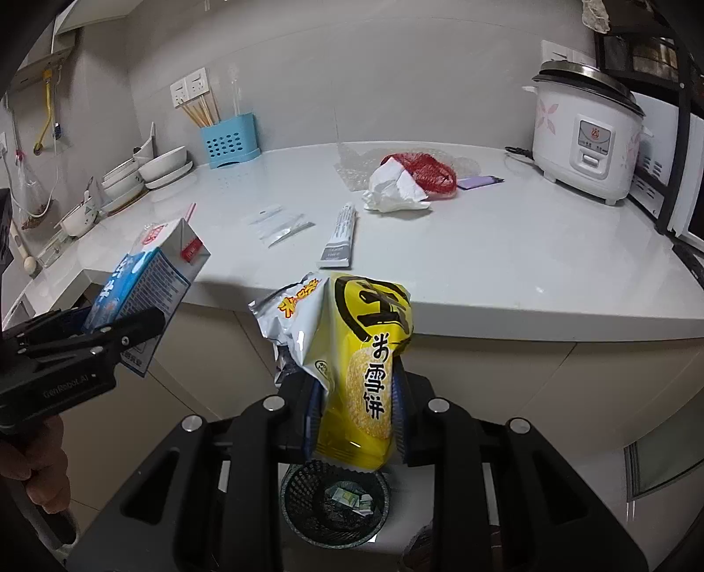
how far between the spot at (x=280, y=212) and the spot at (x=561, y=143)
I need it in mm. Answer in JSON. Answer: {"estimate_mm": 467}
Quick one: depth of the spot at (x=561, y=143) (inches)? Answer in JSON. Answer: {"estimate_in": 12.4}
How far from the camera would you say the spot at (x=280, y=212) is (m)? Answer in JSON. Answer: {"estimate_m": 0.333}
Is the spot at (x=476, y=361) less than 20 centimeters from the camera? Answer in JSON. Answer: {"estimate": false}
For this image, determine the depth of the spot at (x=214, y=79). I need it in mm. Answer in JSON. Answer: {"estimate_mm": 525}
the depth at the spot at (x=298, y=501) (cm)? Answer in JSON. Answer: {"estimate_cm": 57.1}
